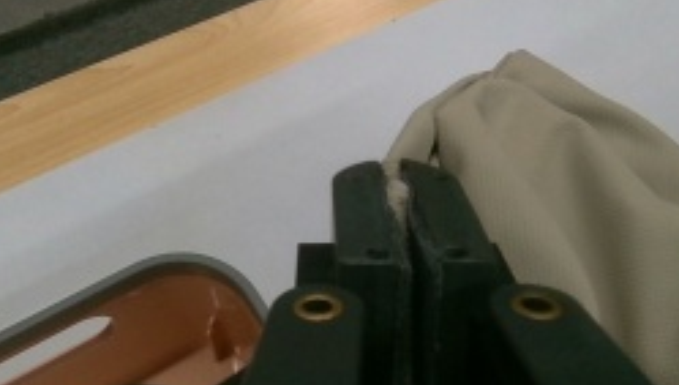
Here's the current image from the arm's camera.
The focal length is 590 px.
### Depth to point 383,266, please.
8.1 centimetres or so.

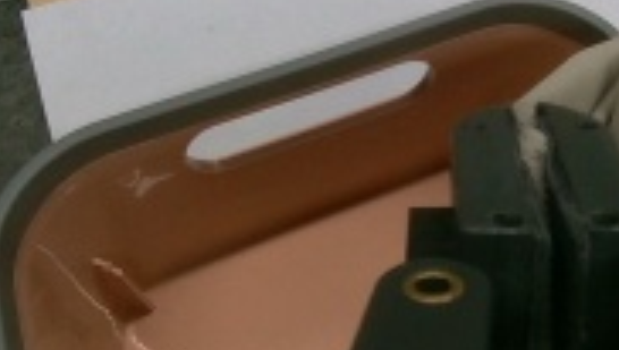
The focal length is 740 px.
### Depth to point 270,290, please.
28.3 centimetres or so.

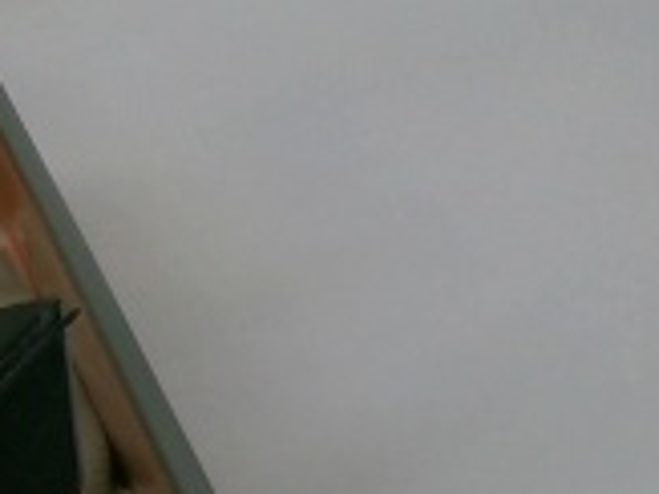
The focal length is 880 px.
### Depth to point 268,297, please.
26.4 centimetres or so.

